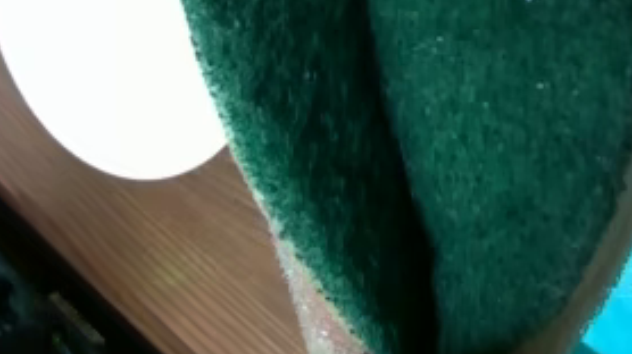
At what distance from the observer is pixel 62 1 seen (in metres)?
0.370

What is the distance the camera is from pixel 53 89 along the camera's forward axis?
36.9cm

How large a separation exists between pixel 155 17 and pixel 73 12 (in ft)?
0.173

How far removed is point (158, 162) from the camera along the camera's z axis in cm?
32.3

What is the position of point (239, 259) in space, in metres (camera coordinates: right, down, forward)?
(-0.035, 0.039, 0.369)

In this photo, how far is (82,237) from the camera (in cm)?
45.9

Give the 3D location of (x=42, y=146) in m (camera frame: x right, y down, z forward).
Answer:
(-0.158, -0.019, 0.459)

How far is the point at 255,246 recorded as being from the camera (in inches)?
14.12

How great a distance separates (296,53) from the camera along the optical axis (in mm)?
86

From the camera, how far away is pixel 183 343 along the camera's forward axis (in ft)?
1.387

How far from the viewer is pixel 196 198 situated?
0.377 metres

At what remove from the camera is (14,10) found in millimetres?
374

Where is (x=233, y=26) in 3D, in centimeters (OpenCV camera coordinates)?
(-0.9, -1.7, 8.6)
